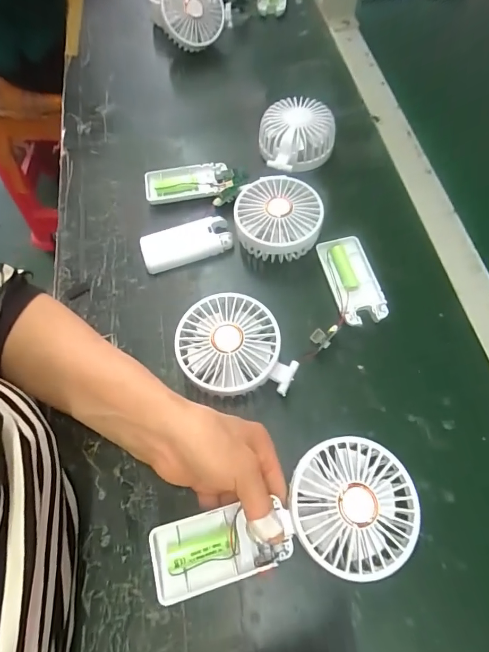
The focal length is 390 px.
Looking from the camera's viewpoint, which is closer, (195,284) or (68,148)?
(195,284)

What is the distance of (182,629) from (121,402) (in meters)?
0.165

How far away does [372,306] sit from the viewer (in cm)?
36.7

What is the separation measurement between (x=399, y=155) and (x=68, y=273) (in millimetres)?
412

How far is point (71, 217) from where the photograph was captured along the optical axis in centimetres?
44.0

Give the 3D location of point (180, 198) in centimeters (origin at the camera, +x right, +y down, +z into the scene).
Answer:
(-7.3, -14.5, 43.6)

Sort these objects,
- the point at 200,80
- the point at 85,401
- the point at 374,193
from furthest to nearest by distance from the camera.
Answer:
the point at 200,80, the point at 374,193, the point at 85,401

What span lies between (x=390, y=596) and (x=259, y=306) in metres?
0.231

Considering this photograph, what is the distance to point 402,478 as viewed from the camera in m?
0.281

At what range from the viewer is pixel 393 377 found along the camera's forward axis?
1.160 ft

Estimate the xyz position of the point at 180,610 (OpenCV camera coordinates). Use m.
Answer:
(-0.045, 0.201, 0.288)

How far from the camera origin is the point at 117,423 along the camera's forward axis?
0.276 metres

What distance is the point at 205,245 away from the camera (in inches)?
15.45

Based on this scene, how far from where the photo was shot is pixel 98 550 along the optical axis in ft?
0.996

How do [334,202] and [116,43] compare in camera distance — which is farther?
[116,43]

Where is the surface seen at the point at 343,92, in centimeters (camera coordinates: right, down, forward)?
(13.4, -31.9, 51.6)

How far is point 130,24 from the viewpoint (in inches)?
24.16

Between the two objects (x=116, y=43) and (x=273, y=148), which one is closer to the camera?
(x=273, y=148)

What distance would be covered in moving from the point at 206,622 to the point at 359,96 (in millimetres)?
589

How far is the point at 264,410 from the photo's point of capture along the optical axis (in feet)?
1.119

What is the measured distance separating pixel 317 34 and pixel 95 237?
1.535ft

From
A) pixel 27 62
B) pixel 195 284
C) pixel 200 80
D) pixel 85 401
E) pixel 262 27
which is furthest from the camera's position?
pixel 27 62

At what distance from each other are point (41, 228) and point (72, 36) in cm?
73.8
